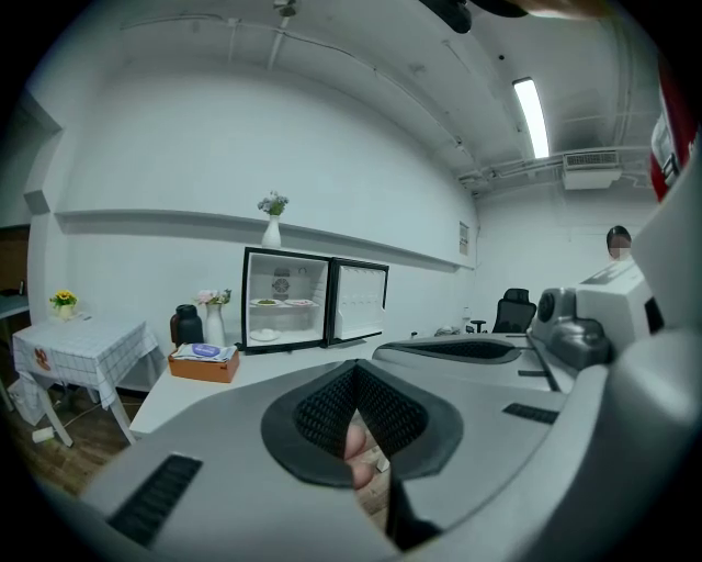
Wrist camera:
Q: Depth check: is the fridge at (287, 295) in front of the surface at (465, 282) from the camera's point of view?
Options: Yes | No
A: Yes
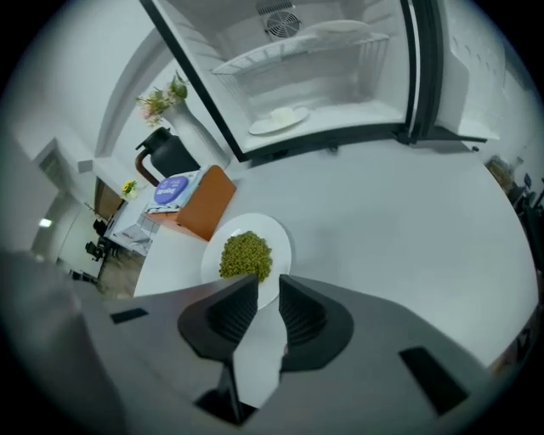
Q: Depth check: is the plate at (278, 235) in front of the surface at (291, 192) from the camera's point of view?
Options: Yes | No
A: Yes
